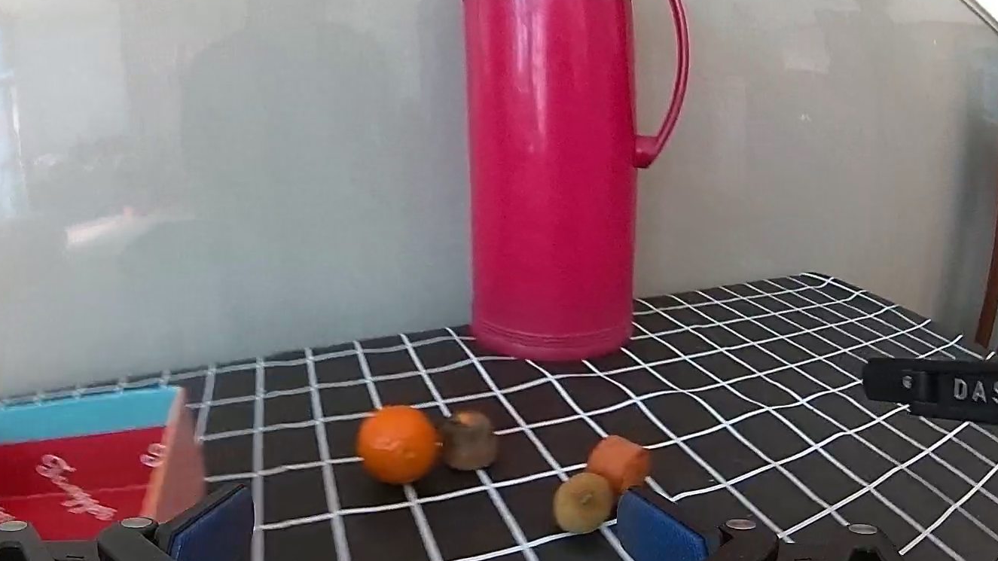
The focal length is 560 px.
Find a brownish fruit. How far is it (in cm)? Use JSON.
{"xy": [469, 440], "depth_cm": 28.7}
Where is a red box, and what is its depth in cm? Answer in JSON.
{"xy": [22, 474], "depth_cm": 25.4}
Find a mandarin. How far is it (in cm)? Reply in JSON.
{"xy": [398, 444], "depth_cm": 26.7}
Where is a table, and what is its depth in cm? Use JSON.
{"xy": [775, 436], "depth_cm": 29.5}
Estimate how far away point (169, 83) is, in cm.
37.8
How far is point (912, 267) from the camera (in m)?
0.69
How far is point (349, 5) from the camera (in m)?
0.39
